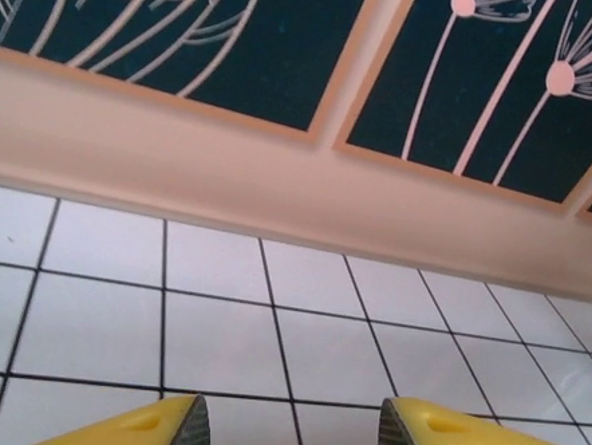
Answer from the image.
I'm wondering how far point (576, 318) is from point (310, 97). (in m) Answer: 0.454
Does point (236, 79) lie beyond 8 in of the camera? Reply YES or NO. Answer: YES
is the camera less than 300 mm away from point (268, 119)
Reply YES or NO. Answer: NO
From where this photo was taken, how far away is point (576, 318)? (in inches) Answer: 26.7
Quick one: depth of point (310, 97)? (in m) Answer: 0.516
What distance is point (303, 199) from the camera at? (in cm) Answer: 58.5
